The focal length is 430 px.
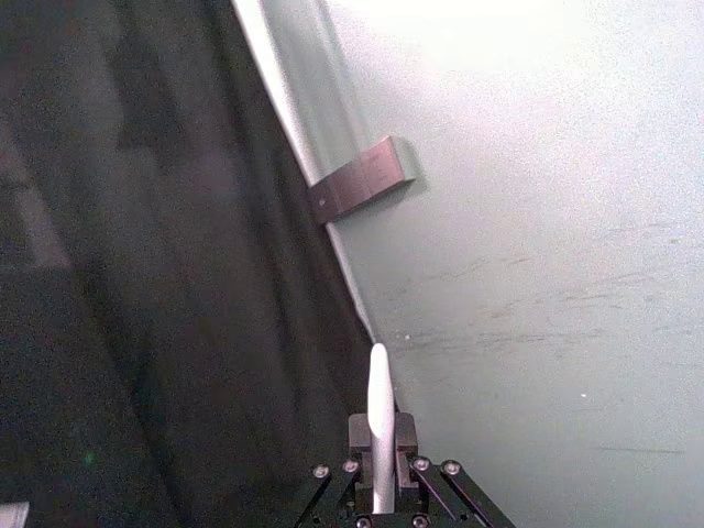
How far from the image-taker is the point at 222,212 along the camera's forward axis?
0.91 m

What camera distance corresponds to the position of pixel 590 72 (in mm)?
575

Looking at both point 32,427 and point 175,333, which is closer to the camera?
point 32,427

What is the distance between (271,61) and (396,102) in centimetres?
35.8

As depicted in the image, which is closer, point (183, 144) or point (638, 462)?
point (638, 462)

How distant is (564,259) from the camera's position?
2.148 ft

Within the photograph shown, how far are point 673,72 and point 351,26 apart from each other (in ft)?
1.75

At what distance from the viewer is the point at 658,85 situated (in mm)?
530

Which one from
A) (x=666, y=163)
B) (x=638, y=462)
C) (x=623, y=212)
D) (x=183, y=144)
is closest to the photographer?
(x=666, y=163)

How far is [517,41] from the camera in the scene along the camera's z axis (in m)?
0.63

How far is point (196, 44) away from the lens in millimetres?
920

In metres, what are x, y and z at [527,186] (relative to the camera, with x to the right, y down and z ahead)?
(0.272, -0.122, 0.668)

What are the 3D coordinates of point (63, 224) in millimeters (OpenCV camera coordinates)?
(-516, -72, 770)

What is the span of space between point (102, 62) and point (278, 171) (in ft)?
1.28

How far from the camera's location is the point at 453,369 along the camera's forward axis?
846 mm

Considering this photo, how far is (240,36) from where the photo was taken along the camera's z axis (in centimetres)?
96.5

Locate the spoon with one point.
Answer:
(380, 408)

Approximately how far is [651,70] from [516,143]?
185 mm
